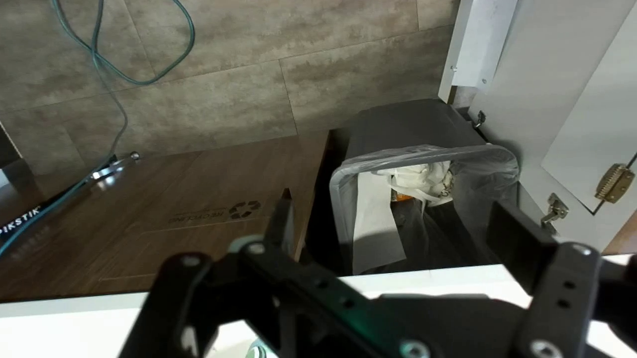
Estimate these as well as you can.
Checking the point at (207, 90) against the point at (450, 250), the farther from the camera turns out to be the point at (207, 90).
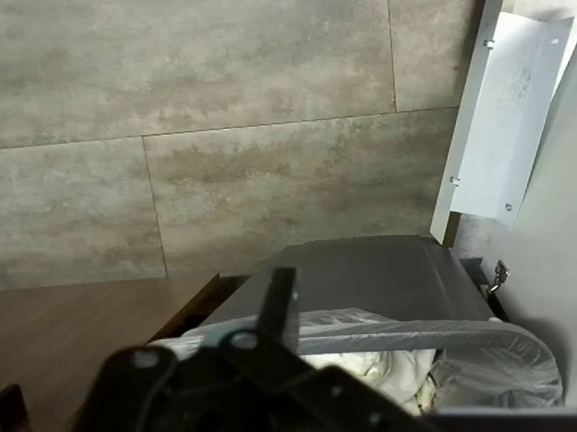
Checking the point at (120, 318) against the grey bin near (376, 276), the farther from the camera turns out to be the point at (120, 318).
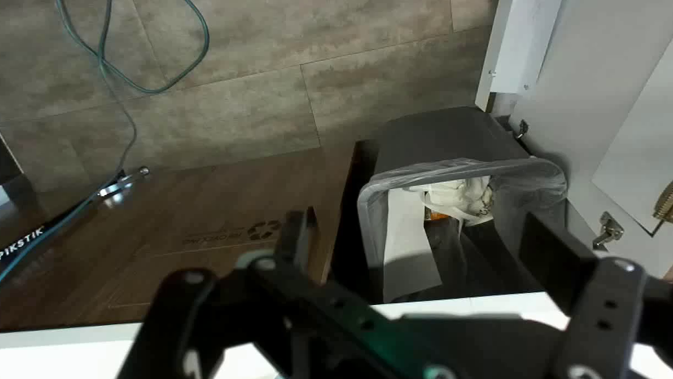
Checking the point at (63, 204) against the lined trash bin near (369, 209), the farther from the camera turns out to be the point at (63, 204).
